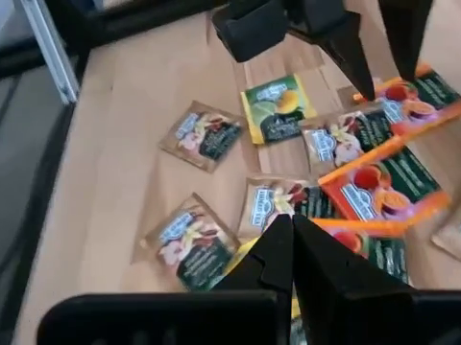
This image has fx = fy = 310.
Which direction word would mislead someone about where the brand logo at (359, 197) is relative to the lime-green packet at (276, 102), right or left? left
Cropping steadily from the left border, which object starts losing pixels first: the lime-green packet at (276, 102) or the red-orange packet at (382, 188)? the lime-green packet
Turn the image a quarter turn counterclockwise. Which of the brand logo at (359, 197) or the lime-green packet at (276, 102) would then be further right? the brand logo
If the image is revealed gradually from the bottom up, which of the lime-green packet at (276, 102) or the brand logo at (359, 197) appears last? the lime-green packet
